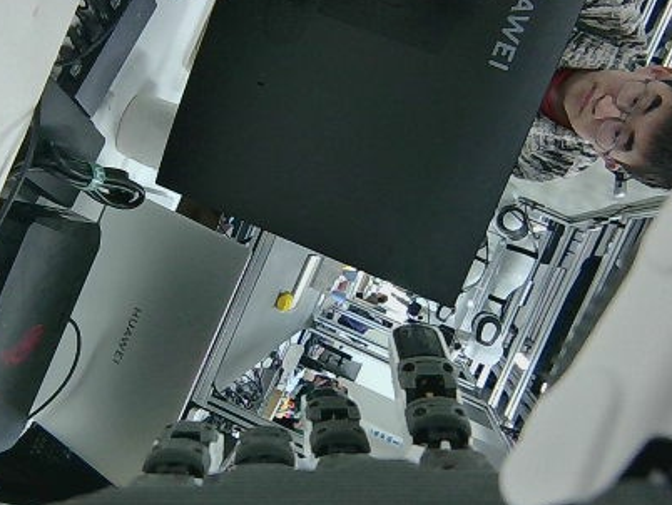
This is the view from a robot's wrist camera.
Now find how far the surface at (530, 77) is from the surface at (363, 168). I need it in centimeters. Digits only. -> 16.5
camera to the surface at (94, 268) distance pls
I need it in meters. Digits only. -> 0.924
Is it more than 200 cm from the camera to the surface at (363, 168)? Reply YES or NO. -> NO
